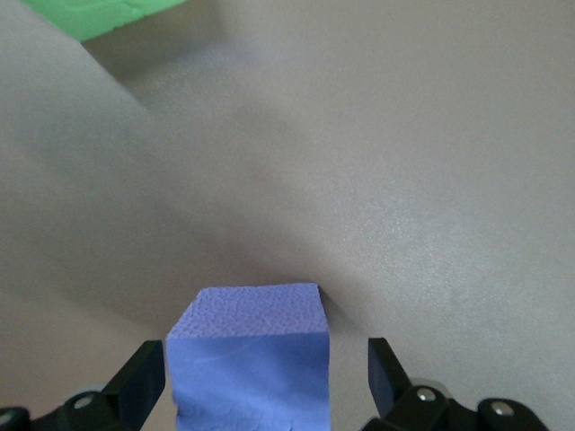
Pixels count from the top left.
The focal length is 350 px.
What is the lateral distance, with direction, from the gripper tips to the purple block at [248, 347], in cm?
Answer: 0.4 centimetres left.
